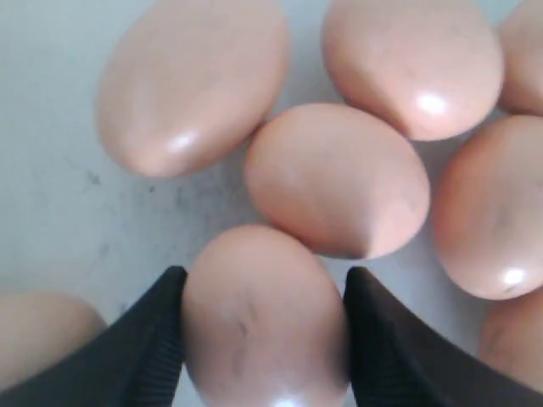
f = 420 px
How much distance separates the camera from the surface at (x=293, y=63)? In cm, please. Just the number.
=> 14.7
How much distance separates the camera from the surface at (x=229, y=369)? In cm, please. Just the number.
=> 8.7
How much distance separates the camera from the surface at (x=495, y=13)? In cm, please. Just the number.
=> 16.3
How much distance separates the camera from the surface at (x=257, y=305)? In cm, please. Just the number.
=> 8.9
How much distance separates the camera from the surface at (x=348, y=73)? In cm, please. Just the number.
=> 11.7
